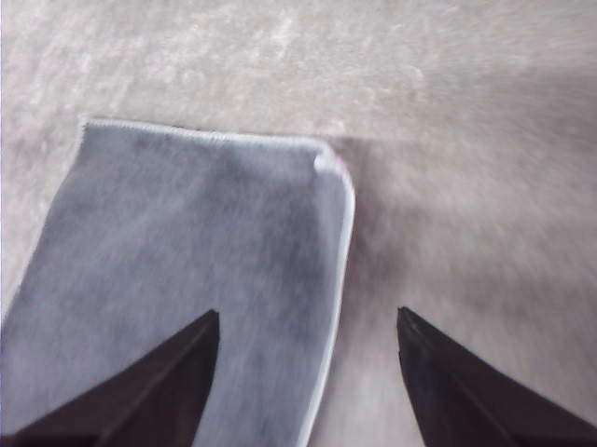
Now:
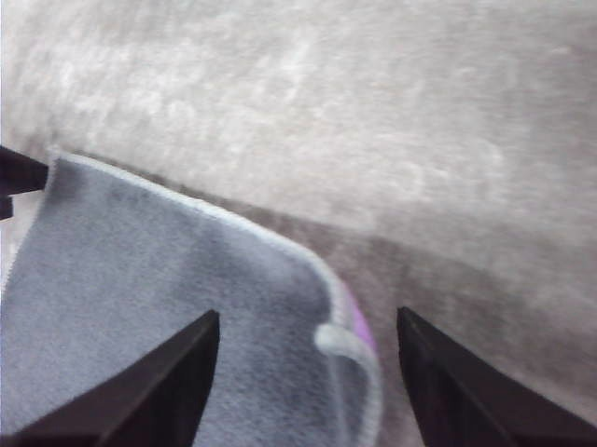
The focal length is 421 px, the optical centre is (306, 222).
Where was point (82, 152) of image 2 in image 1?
[107, 117]
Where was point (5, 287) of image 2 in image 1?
[39, 233]
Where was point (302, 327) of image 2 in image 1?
[300, 200]
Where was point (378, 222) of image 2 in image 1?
[347, 127]
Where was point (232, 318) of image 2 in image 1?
[247, 206]
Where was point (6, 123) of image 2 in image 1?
[27, 108]
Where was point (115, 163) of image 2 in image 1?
[139, 120]
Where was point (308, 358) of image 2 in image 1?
[304, 220]
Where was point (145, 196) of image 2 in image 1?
[169, 138]
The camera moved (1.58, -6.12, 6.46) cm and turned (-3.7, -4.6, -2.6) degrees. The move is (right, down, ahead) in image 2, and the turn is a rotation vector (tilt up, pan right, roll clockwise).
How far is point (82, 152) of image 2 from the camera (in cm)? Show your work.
In image 1: (107, 117)
Lens distortion: small
Corrected for the turn = (107, 117) rotated by (3.7, 4.6, 2.6) degrees = (149, 84)
Parallax in y = 84 − 152 = -68 px
Pixels from centre = 84 − 222 = -138 px
Depth = (focal length × move down − pixels from centre × move ahead) ÷ parallax = (421 × (-6.12) − (-138) × 6.46) ÷ (-68) = (-2576.52 − (-891.48)) ÷ (-68) = -1685.04 ÷ (-68) = 24.8 cm
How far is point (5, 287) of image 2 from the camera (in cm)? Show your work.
In image 1: (39, 233)
Lens distortion: small
Corrected for the turn = (39, 233) rotated by (3.7, 4.6, 2.6) degrees = (84, 195)
Parallax in y = 195 − 287 = -92 px
Pixels from centre = 195 − 222 = -27 px
Depth = (focal length × move down − pixels from centre × move ahead) ÷ parallax = (421 × (-6.12) − (-27) × 6.46) ÷ (-92) = (-2576.52 − (-174.42)) ÷ (-92) = -2402.1 ÷ (-92) = 26.1 cm
